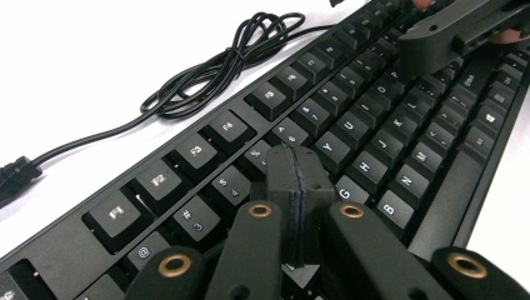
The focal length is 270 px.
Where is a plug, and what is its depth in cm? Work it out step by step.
Location: (19, 171)
Edges: (4, 168), (21, 189)
Span in pixels = sqrt((21 - 4)^2 + (189 - 168)^2) = 27 px
Real span: about 1.0 cm
Depth = focal length * real span / span in pixels = 270 * 1.0 / 27 = 10.0 cm
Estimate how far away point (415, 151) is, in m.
0.14
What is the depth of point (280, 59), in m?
0.19
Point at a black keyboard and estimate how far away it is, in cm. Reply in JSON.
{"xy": [405, 135], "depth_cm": 14.2}
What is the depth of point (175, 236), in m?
0.10
